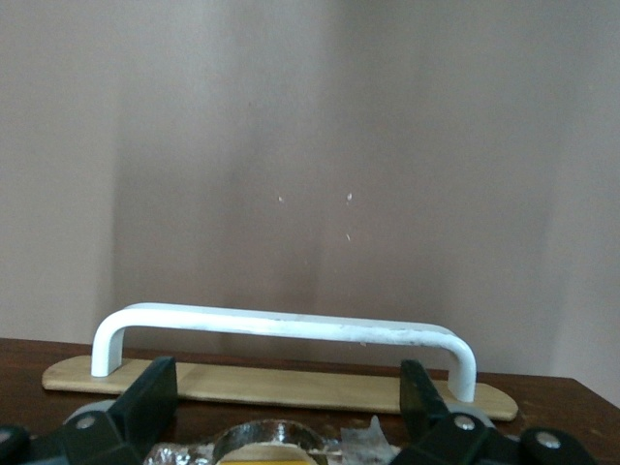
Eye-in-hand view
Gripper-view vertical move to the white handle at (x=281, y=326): up
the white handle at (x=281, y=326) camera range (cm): 18
